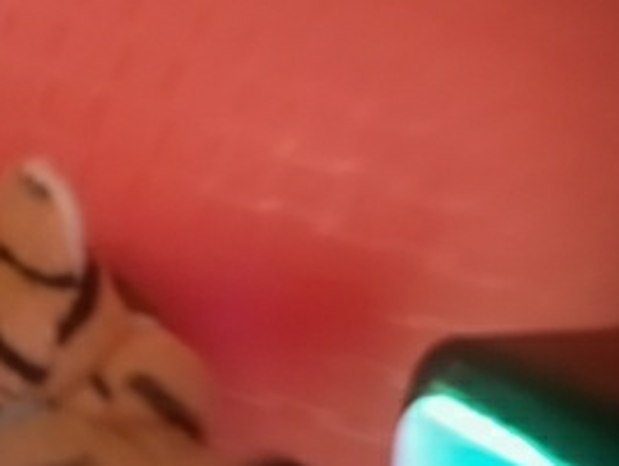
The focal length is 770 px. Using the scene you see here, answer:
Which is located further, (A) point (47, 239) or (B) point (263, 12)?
(B) point (263, 12)

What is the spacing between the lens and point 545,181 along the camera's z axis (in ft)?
0.396

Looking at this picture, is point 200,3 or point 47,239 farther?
point 200,3

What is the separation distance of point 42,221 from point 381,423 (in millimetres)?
61

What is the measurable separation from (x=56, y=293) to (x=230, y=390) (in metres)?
0.041

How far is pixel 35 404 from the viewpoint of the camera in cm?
7.0

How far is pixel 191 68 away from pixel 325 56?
19mm

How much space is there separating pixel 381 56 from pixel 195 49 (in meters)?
0.027

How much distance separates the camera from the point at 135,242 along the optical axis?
0.104m

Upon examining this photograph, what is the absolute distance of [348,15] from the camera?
112 millimetres

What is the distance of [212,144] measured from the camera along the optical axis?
0.107 metres

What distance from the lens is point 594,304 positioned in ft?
0.405

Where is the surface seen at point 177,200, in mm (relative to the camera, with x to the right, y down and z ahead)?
(-18, -4, 106)

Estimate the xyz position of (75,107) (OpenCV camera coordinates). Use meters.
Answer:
(-0.031, -0.017, 0.102)

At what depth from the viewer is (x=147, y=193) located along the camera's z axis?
0.105 metres

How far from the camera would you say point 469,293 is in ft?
0.387

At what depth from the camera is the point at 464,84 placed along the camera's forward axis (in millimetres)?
117

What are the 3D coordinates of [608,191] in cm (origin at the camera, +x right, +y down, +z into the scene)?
(4.4, -0.6, 12.4)

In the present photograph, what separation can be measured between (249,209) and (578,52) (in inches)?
2.16

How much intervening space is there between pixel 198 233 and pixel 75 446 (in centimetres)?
4.4
